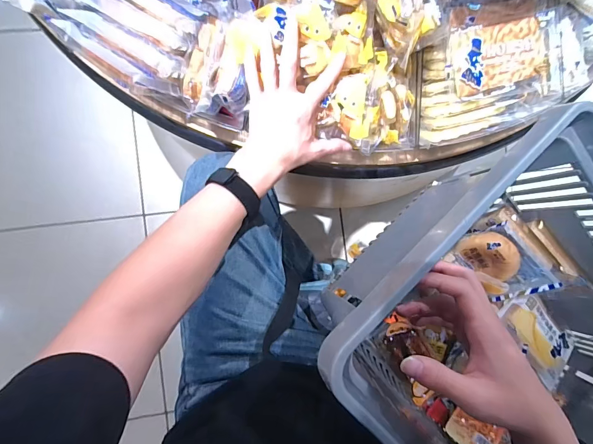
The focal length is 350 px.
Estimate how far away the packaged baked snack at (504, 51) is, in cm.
48.3
